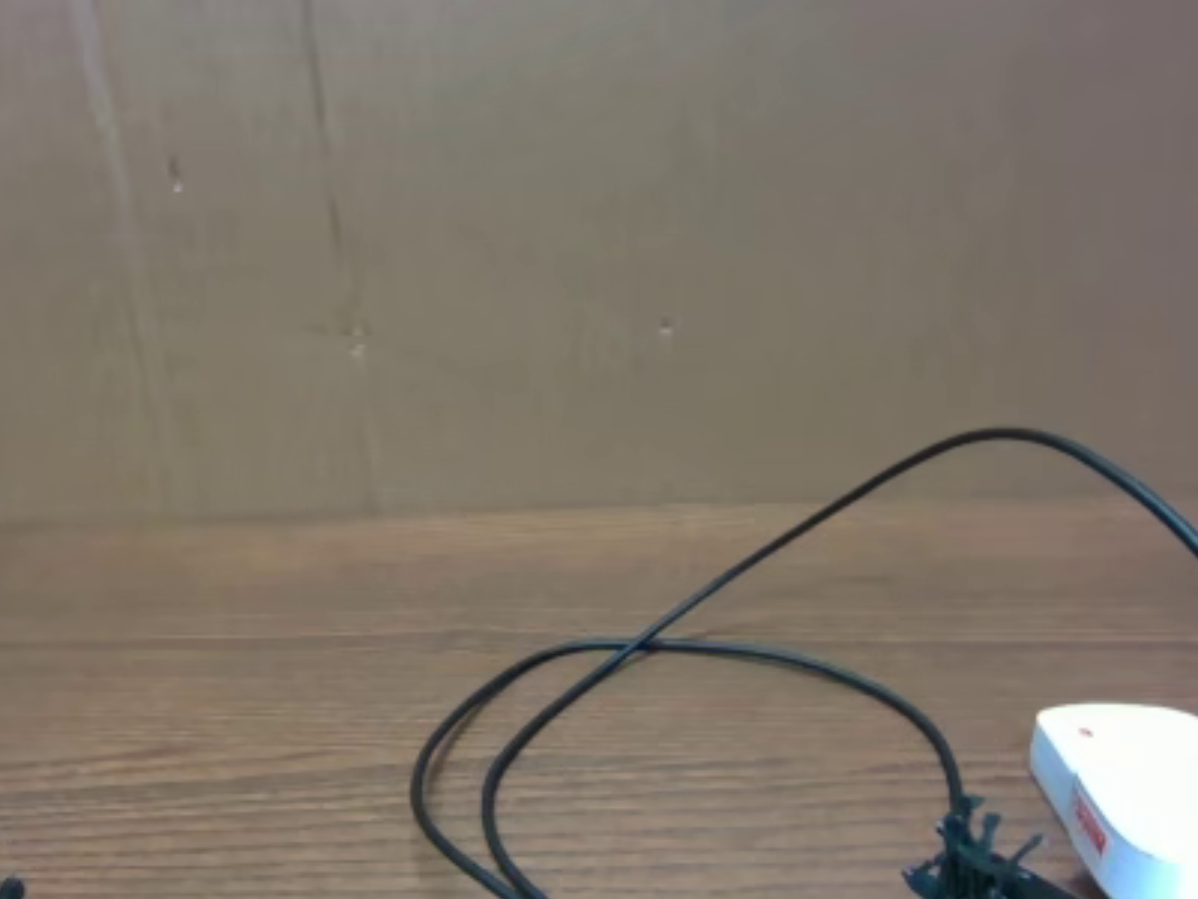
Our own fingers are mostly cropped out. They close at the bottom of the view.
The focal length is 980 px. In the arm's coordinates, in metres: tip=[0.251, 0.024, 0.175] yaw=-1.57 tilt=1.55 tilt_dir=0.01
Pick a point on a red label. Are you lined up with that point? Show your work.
Red label: pixel (1082, 807)
Spot straight below the gripper: below the picture
Gap right in the picture ≈ 0.177 m
Gap up in the picture ≈ 0.164 m
Picture right, in the arm's axes = (cos(yaw), sin(yaw)) = (cos(-1.57), sin(-1.57)) = (0.001, -1.000)
Picture up, in the arm's axes = (-sin(yaw), cos(yaw)) = (1.000, 0.001)
Move = gap right · picture right + gap up · picture up = 0.177 · (0.001, -1.000) + 0.164 · (1.000, 0.001) = (0.164, -0.177) m
Goal = tip + move = (0.251, 0.024) + (0.164, -0.177) = (0.415, -0.153) m
Distance to move = √(0.164² + (-0.177)²) = 0.241 m
Lined up (within 0.02 m)? 0.241 ≥ 0.02, so no
